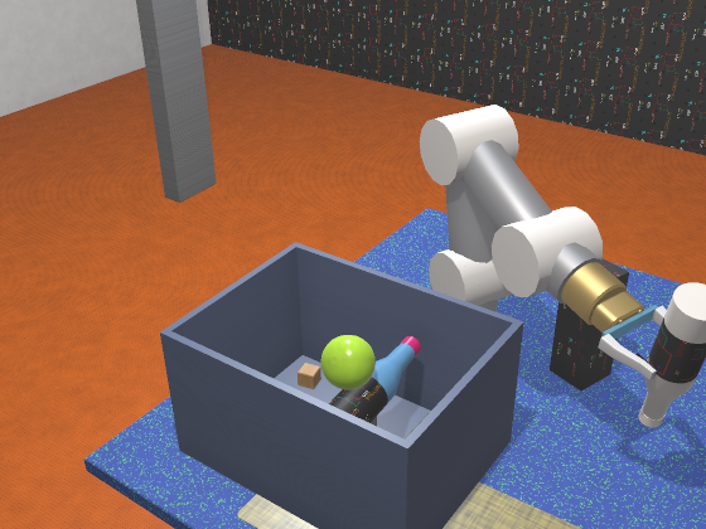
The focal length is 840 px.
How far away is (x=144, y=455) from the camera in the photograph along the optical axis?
1.251 meters

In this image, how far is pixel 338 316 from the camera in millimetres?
1353

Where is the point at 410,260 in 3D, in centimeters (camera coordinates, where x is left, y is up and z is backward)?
(-11.8, 0.9, -172.8)

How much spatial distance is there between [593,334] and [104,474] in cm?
77.3

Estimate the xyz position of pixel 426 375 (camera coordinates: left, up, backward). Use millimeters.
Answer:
(-114, -172, -1294)

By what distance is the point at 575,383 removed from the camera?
53.93 inches

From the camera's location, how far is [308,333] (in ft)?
4.645

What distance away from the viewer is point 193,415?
3.894 feet

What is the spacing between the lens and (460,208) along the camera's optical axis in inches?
51.95

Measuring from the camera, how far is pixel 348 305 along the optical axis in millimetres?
1327

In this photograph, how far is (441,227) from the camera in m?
1.846

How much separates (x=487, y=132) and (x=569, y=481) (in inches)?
20.64

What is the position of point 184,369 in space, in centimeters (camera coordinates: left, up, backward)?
(23.2, -14.5, -114.7)

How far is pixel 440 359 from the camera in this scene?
1.261 metres
